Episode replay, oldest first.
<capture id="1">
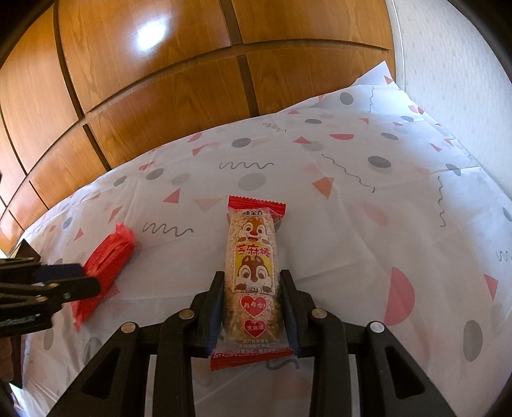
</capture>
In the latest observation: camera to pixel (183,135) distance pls about 38.2 cm
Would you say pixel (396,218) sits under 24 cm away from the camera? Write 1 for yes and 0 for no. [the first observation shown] 1
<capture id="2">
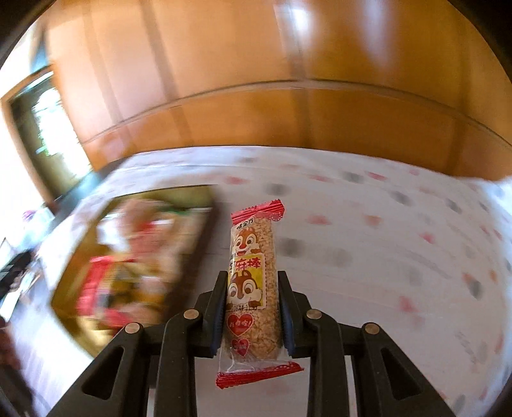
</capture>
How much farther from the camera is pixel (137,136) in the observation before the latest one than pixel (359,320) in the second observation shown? 19.5 cm
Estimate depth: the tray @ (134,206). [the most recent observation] about 28.0 cm
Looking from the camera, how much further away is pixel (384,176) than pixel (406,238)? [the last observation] about 9.1 cm
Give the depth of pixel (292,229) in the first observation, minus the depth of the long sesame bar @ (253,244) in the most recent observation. 3.7 cm
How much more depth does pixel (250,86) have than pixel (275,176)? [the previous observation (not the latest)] about 12.2 cm
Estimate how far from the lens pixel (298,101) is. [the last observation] about 36.6 cm
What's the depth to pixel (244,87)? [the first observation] about 32.6 cm
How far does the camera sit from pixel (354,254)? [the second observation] about 22.0 cm
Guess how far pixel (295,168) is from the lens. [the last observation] about 36.3 cm
